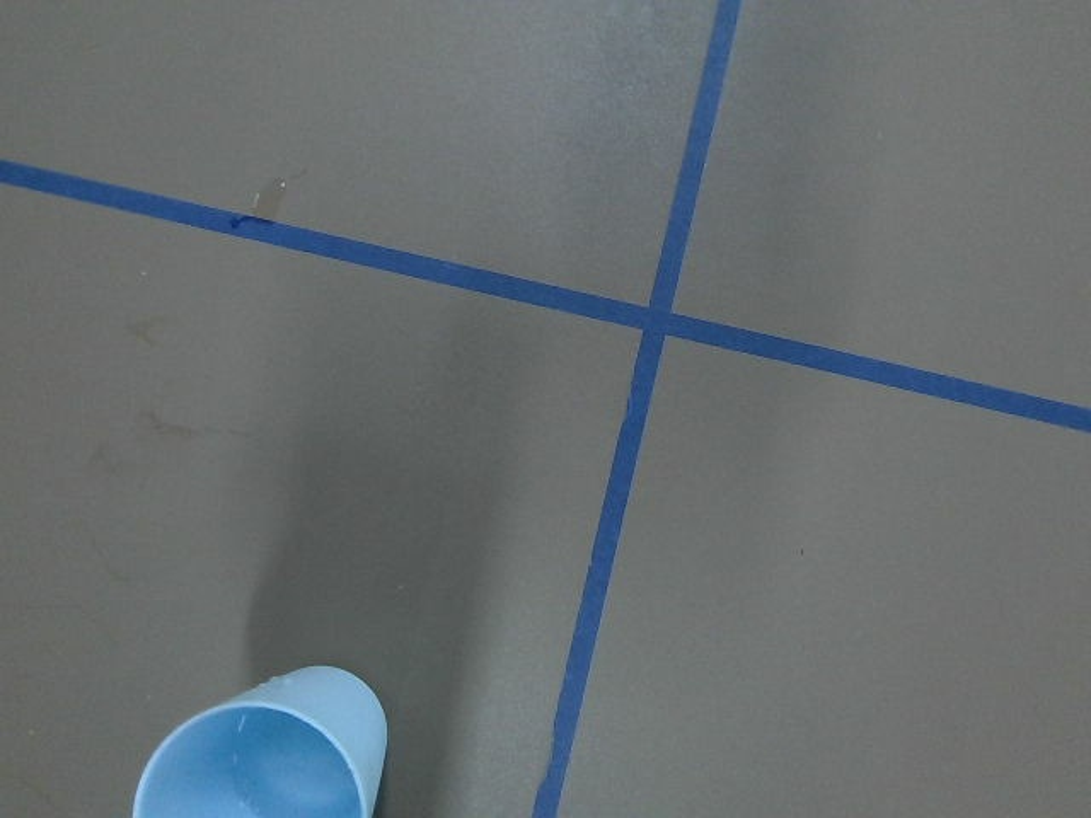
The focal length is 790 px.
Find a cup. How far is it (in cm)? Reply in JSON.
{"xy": [294, 748], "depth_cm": 33.8}
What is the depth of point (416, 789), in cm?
34.3
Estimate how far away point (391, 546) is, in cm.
34.9
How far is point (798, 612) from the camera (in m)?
0.348
